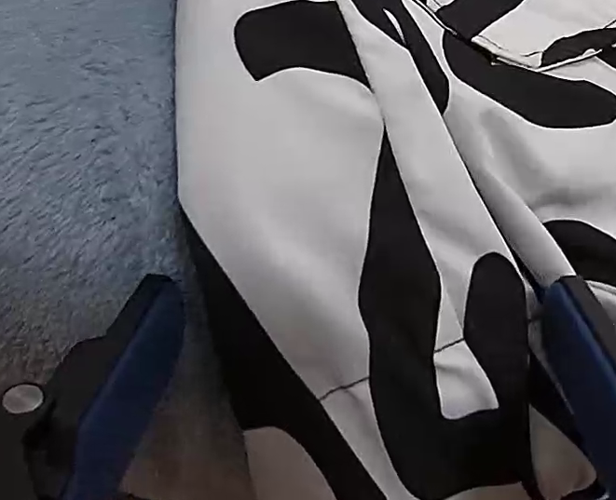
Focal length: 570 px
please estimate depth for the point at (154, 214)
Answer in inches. Looks like 4.8 inches.
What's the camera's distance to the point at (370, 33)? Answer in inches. Roughly 4.6 inches.
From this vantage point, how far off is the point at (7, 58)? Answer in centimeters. Maybe 12.2 centimeters.
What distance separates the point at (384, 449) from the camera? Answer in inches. Maybe 3.9 inches.
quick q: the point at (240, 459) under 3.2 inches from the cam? no
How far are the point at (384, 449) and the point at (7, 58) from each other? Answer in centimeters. Roughly 12.1 centimeters.
